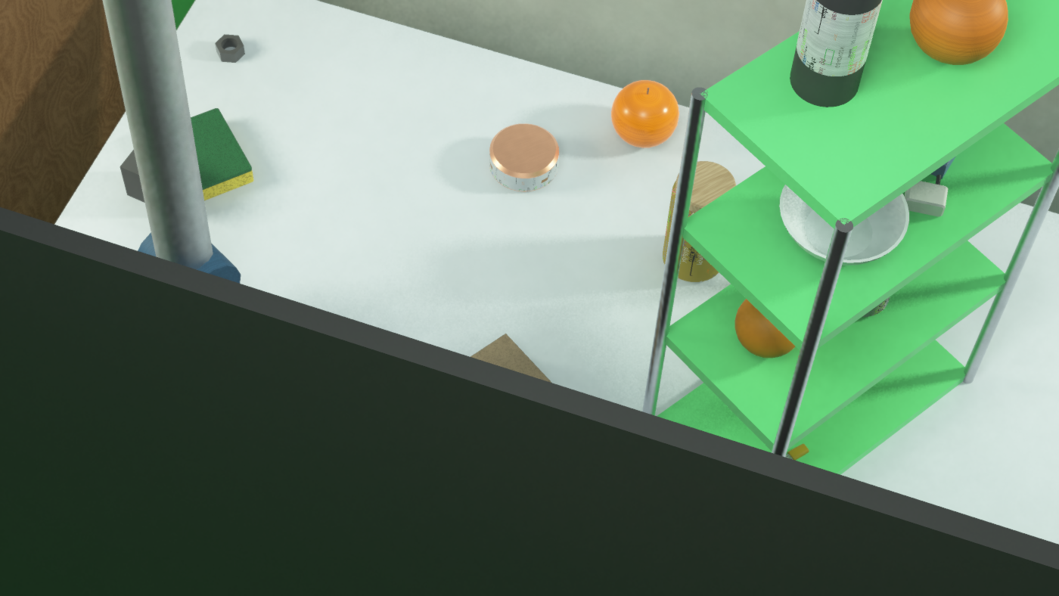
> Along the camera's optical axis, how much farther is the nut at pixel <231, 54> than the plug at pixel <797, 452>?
By about 0.31 metres.
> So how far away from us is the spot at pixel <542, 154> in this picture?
2.22 metres.
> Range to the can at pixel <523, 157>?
Somewhere near 2.21 metres.
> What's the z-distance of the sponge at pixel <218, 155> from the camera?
I'd estimate 2.21 metres.
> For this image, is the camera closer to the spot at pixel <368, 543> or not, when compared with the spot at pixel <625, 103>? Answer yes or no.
yes
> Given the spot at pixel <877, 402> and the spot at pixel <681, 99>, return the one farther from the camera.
The farther one is the spot at pixel <681, 99>.
